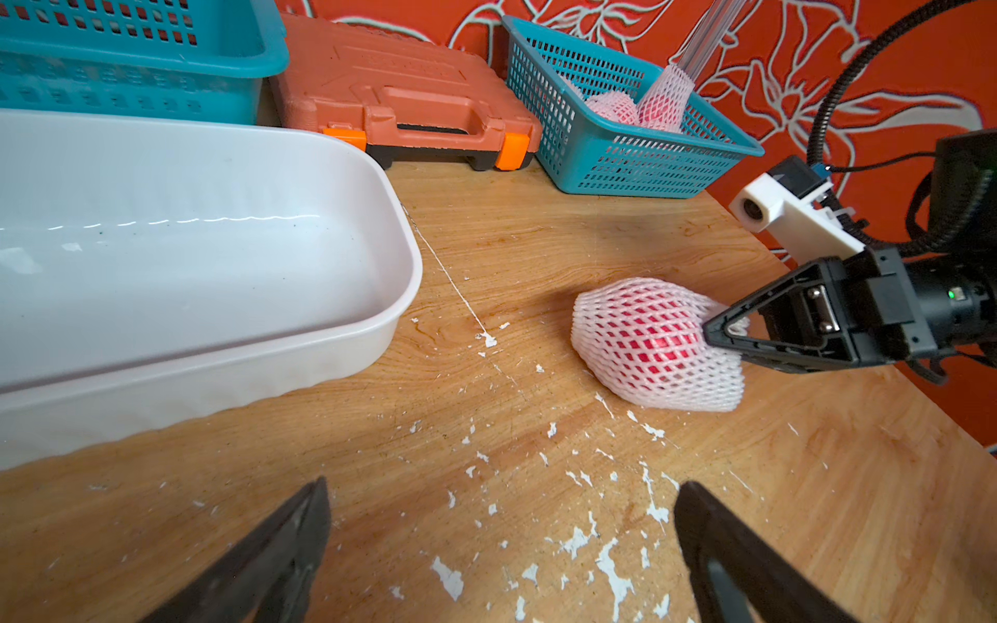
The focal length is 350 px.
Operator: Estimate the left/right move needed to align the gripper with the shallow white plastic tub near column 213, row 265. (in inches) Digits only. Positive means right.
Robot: -7.5
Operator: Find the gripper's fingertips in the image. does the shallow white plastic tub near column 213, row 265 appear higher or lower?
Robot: higher
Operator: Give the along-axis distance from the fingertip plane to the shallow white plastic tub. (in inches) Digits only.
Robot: 5.9
